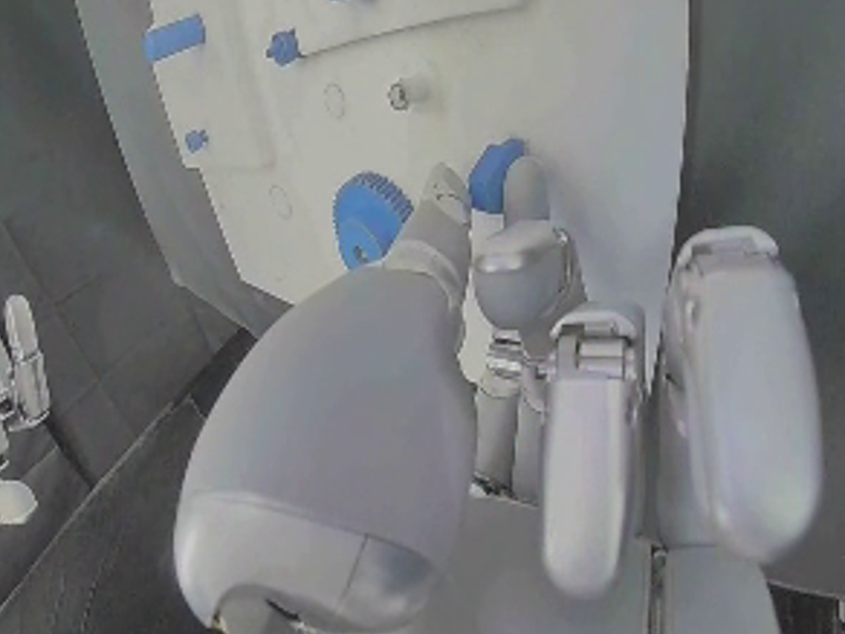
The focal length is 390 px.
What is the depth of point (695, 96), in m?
0.11
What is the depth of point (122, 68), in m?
0.39
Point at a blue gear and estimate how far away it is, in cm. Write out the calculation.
Pixel: (371, 212)
Edges: (342, 257), (388, 180)
Span in the image = √((388 - 342)² + (257 - 180)²) = 90 px
Physical span ≈ 4.5 cm
Depth = focal length · physical span / span in the image = 390 · 4.5 / 90 = 19.5 cm
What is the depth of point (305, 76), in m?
0.20
